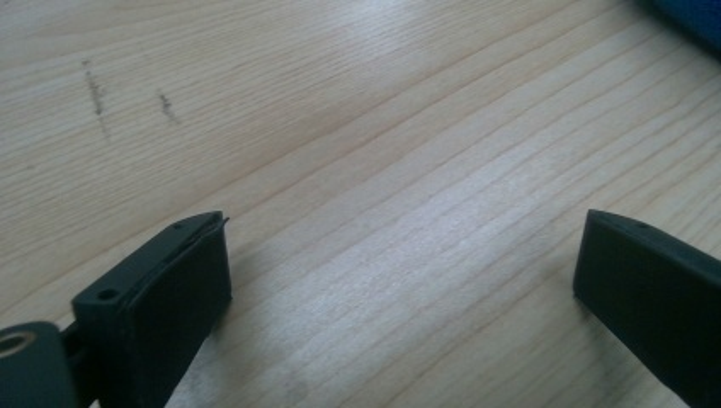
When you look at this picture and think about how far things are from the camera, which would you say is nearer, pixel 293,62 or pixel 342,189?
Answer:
Pixel 342,189
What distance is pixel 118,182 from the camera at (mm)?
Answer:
114 mm
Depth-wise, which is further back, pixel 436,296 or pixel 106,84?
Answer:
Pixel 106,84
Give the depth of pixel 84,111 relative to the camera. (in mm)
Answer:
127 mm
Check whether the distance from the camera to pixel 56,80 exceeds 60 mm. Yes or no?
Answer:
Yes
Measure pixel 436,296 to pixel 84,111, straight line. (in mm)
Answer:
132 mm
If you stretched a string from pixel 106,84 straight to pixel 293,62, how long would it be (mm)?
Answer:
68 mm
